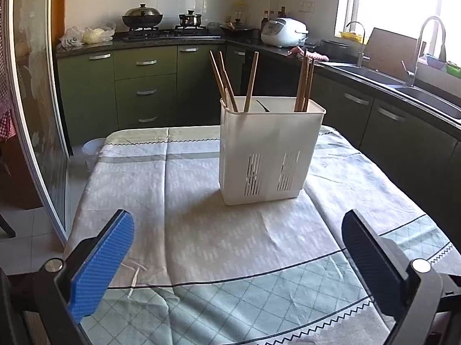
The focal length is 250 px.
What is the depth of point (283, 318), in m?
0.225
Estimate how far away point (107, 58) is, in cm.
146.1
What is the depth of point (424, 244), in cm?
31.1
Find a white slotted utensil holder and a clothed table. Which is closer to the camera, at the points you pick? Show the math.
White slotted utensil holder: at (270, 153), depth: about 34.9 cm
Clothed table: at (197, 243), depth: about 31.5 cm
Compare the depths: 31.5 < 34.9
Closer: clothed table
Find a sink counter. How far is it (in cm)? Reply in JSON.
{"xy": [424, 95], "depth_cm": 103.1}
